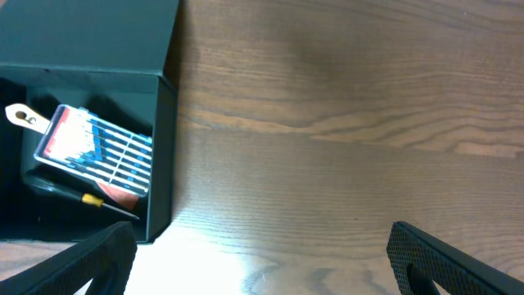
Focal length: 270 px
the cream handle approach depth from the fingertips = 0.236 m
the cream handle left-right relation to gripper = left
